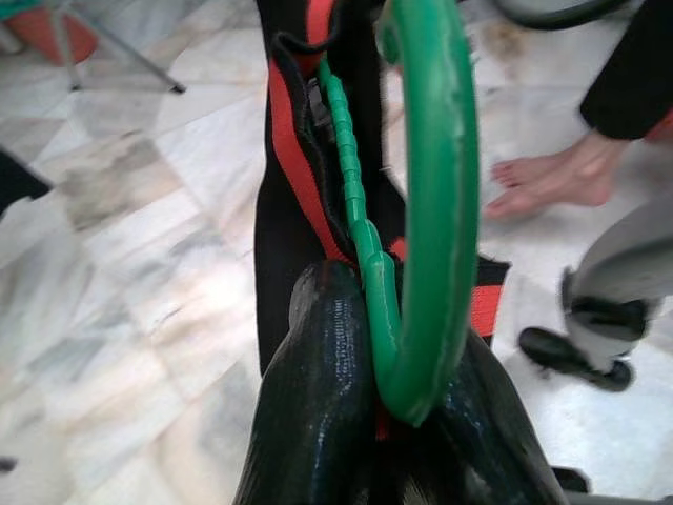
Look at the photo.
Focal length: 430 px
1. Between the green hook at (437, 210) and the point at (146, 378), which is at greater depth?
the point at (146, 378)
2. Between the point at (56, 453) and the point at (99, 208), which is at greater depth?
the point at (99, 208)
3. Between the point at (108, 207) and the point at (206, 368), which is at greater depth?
the point at (108, 207)
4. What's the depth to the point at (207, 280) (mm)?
about 979 mm
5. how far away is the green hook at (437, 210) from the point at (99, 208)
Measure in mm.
about 1242 mm
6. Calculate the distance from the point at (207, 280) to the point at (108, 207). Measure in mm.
about 374 mm
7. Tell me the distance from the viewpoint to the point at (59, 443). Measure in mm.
about 871 mm
